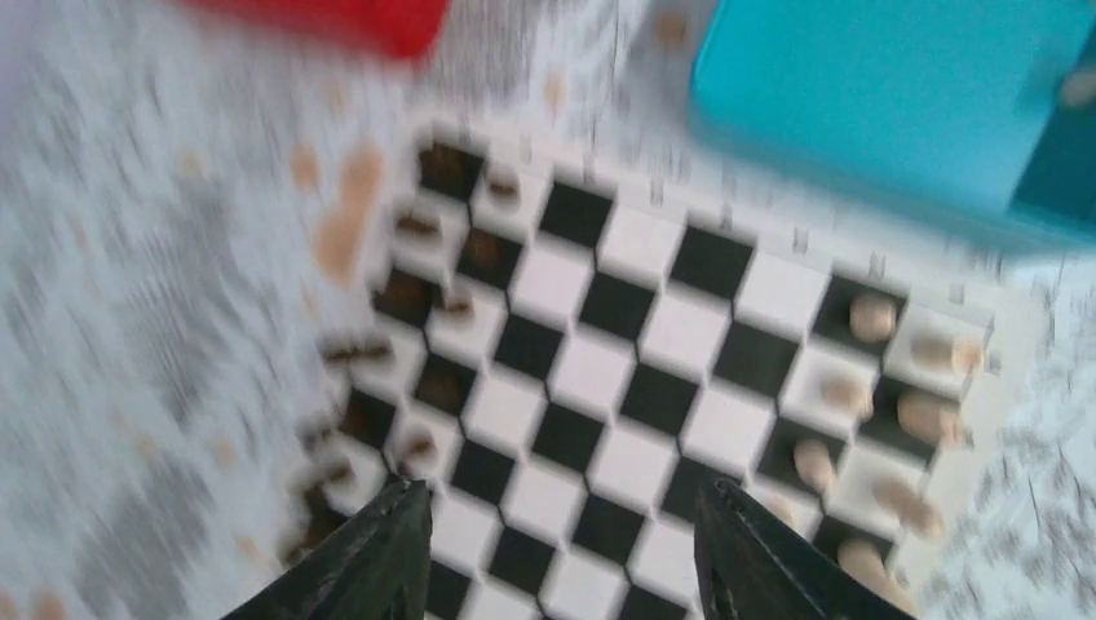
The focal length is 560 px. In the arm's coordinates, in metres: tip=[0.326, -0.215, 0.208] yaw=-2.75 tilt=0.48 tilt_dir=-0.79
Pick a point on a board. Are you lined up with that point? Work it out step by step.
Board: pixel (610, 335)
Going straight down, the gripper lands at: (636, 374)
Gap right in the image ≈ -0.013 m
Gap up in the image ≈ 0.021 m
Image right, in the arm's axes = (cos(yaw), sin(yaw)) = (cos(-2.75), sin(-2.75)) = (-0.924, -0.382)
Image up, in the arm's axes = (-sin(yaw), cos(yaw)) = (0.382, -0.924)
Move = gap right × image right + gap up × image up = -0.013 × (-0.924, -0.382) + 0.021 × (0.382, -0.924) = (0.020, -0.014) m
New position = tip + move = (0.326, -0.215) + (0.020, -0.014) = (0.346, -0.229) m
Distance to move = √(0.020² + (-0.014)²) = 0.024 m
Lined up (within 0.02 m)? 0.024 ≥ 0.02, so no
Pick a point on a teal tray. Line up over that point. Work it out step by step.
Teal tray: pixel (888, 97)
Going straight down, the gripper lands at: (636, 374)
Gap right in the image ≈ 0.122 m
Gap up in the image ≈ 0.135 m
Image right, in the arm's axes = (cos(yaw), sin(yaw)) = (cos(-2.75), sin(-2.75)) = (-0.924, -0.382)
Image up, in the arm's axes = (-sin(yaw), cos(yaw)) = (0.382, -0.924)
Move = gap right × image right + gap up × image up = 0.122 × (-0.924, -0.382) + 0.135 × (0.382, -0.924) = (-0.061, -0.171) m
New position = tip + move = (0.326, -0.215) + (-0.061, -0.171) = (0.265, -0.386) m
Distance to move = √((-0.061)² + (-0.171)²) = 0.182 m
Lined up before moving (within 0.02 m)? 0.182 ≥ 0.02, so no
